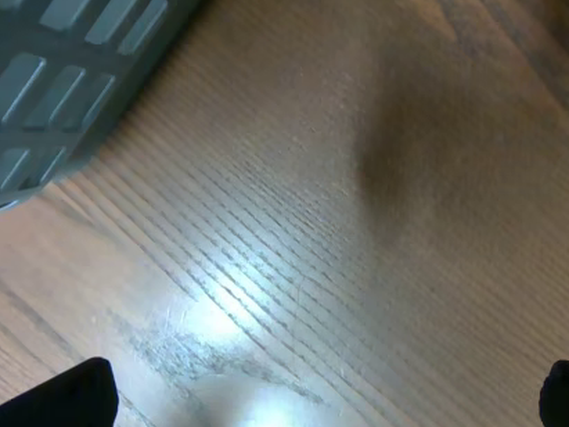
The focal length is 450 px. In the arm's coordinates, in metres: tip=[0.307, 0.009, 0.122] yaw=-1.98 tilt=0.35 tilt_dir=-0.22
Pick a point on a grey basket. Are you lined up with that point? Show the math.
Grey basket: at (18, 56)
Spot straight below the gripper: (342, 265)
Gap right in the image ≈ -0.089 m
Gap up in the image ≈ 0.078 m
Image right, in the arm's axes = (cos(yaw), sin(yaw)) = (cos(-1.98), sin(-1.98)) = (-0.398, -0.917)
Image up, in the arm's axes = (-sin(yaw), cos(yaw)) = (0.917, -0.398)
Move = gap right × image right + gap up × image up = -0.089 × (-0.398, -0.917) + 0.078 × (0.917, -0.398) = (0.107, 0.051) m
Goal = tip + move = (0.307, 0.009) + (0.107, 0.051) = (0.414, 0.060) m
Distance to move = √(0.107² + 0.051²) = 0.119 m
Lined up (within 0.02 m)? 0.119 ≥ 0.02, so no
